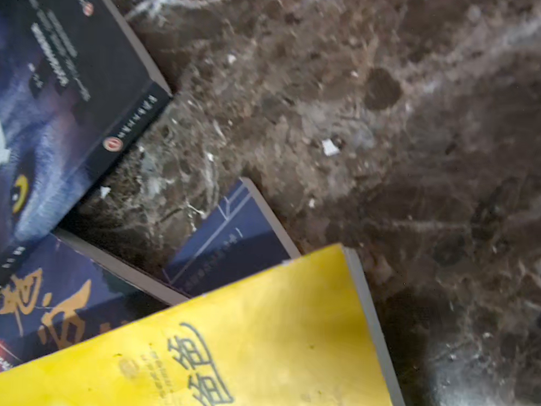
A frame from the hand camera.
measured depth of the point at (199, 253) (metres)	0.192
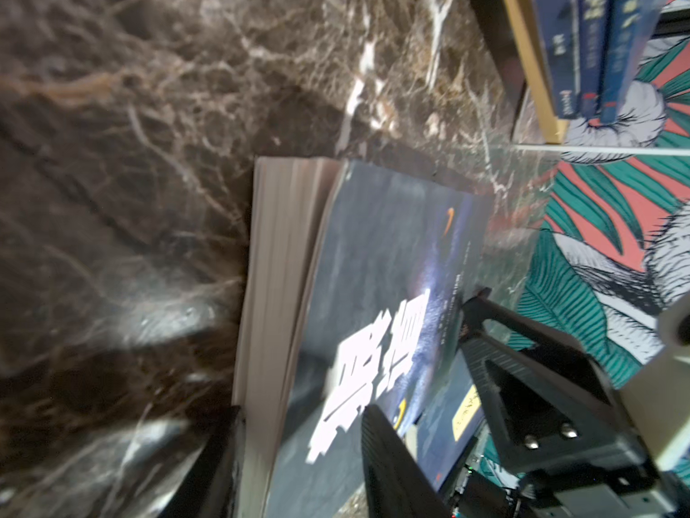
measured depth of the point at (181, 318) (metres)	0.074
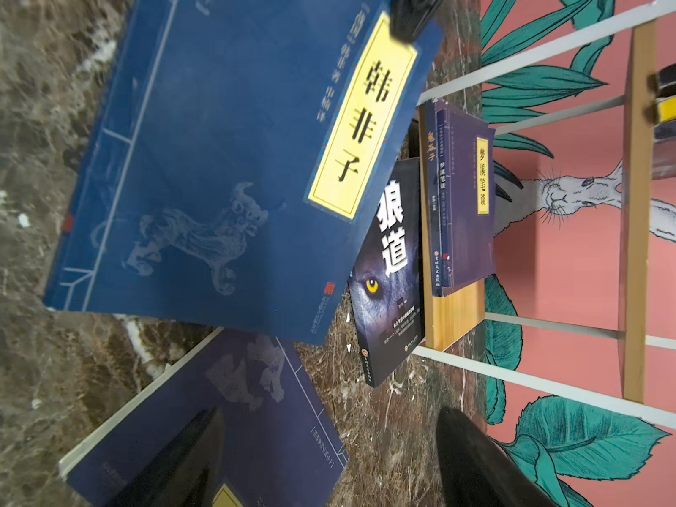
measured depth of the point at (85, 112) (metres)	0.137
